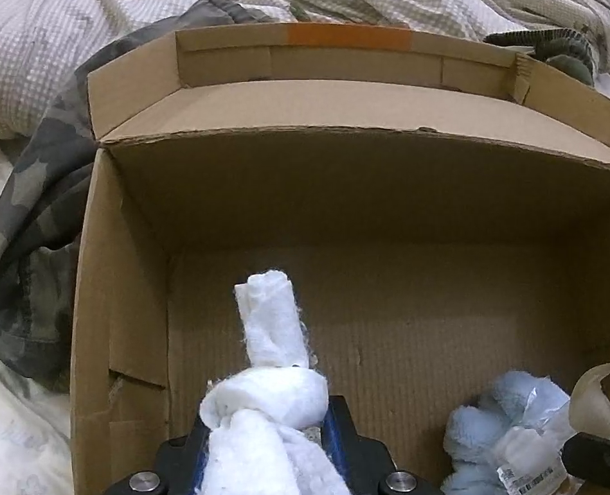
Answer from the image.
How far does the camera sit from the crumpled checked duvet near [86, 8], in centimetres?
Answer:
~32.9 centimetres
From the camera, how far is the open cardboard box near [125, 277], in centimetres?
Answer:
~14.9 centimetres
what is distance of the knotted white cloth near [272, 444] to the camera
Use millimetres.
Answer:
~78 millimetres
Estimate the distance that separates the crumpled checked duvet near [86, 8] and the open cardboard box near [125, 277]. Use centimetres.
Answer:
~37.3 centimetres
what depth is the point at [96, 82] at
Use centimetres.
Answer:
~13.4 centimetres
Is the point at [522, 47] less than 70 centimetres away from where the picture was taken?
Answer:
yes
